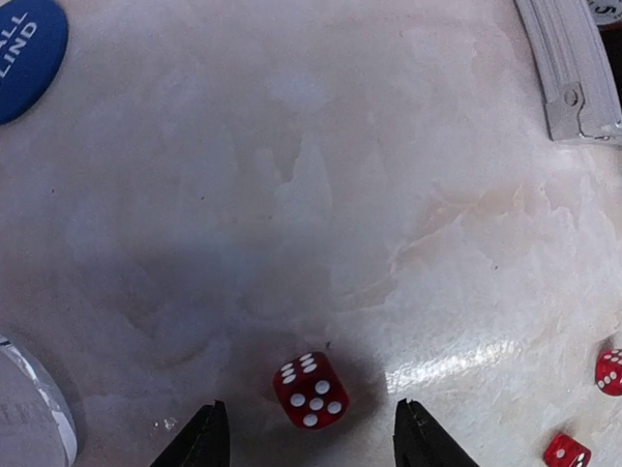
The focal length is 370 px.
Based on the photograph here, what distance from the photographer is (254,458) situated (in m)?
0.10

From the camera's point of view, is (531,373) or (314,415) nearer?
(314,415)

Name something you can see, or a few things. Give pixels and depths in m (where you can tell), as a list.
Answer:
- red die (311, 389): 0.086 m
- clear disc (16, 420)

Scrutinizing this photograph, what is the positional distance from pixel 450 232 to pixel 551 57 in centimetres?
7.7

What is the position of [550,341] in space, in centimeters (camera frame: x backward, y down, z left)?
(-11.3, 4.0, -9.0)

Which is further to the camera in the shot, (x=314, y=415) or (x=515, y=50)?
(x=515, y=50)

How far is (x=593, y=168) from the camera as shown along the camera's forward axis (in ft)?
0.38

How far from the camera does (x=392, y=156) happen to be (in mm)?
103

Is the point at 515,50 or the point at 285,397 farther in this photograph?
the point at 515,50

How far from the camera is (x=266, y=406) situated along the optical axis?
0.10 meters

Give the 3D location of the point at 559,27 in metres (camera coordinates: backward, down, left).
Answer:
(-0.093, -0.072, -0.087)

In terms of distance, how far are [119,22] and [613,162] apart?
19.6cm

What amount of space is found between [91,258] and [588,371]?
7.50 inches

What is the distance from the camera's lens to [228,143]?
9.6 centimetres

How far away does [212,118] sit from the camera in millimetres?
95

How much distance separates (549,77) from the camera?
0.346 feet

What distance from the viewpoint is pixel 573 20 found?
85mm
